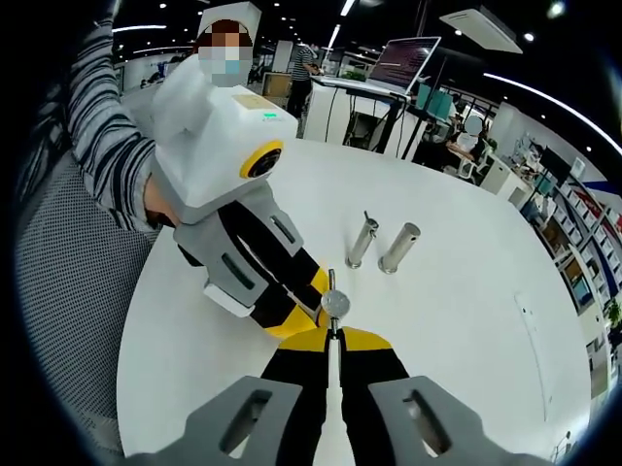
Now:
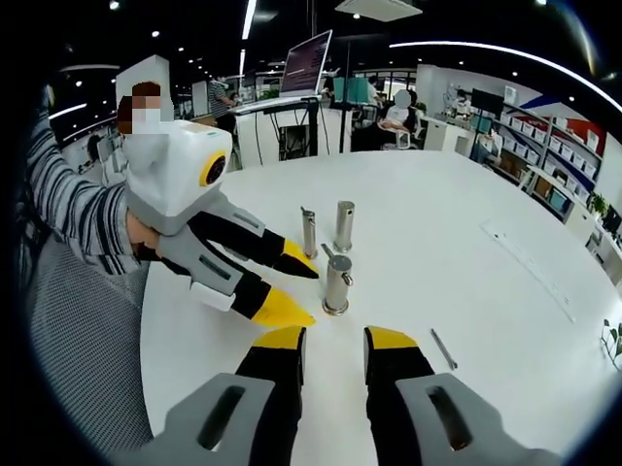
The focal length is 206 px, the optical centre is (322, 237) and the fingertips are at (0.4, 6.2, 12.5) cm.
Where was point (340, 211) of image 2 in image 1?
[403, 232]
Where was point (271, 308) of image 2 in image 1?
[290, 323]
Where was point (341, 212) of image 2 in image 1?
[404, 234]
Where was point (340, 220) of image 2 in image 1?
[398, 241]
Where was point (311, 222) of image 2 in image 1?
[371, 234]
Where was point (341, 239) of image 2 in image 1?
[390, 260]
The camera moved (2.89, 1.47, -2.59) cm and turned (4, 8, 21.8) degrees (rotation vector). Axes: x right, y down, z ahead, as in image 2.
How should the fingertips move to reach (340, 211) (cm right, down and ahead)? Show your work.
Same point in image 1: (403, 232)
Lens distortion: too large to triangulate
Depth by eye ≈ 23.5 cm
Right of the camera = (x - centre x) × depth / focal length = (340 - 322) × 23.5 / 206 = 2.1 cm
Down from the camera = (y - centre y) × depth / focal length = (211 - 237) × 23.5 / 206 = -3.0 cm
From the fingertips = (right, down, depth) - fingertips = (2.1, -3.0, 23.5) - (0.4, 6.2, 12.5) = (1.7, -9.2, 11.0) cm
Between the fingers? no
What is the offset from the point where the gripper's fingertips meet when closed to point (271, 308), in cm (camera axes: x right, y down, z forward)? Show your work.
Same point in image 1: (290, 323)
Lens distortion: small
Corrected for the turn = (290, 323) rotated by (-4, -8, -21.8) degrees = (298, 354)
Disparity in y = 354 - 308 = 46 px
Pixels from centre = 354 - 237 = 117 px
Depth = (focal length × move down - pixels from centre × move ahead) / disparity = (206 × 1.47 - 117 × (-2.59)) / 46 = (302.82 - (-303.03)) / 46 = 605.85 / 46 = 13.2 cm
Right of the camera ≈ -3.5 cm
Down from the camera ≈ 4.9 cm
From the fingertips = (right, down, depth) - fingertips = (-3.5, 4.9, 13.2) - (0.4, 6.2, 12.5) = (-3.9, -1.3, 0.7) cm
Between the fingers? maybe
